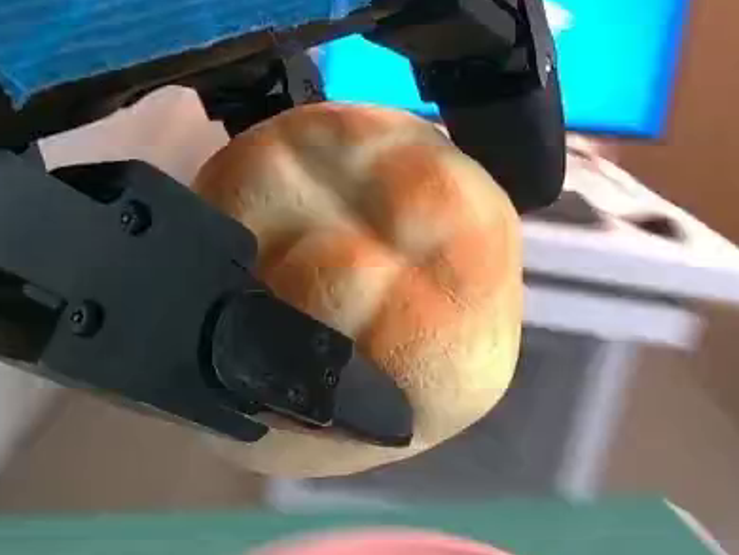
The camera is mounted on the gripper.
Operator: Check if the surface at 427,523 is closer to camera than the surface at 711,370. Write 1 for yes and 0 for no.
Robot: 1
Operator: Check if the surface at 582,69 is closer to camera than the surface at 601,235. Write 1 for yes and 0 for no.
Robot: 0
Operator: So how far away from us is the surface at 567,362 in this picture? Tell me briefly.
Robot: Around 114.0 cm.
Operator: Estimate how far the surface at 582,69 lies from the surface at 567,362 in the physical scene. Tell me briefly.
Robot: About 48.1 cm, straight-line.
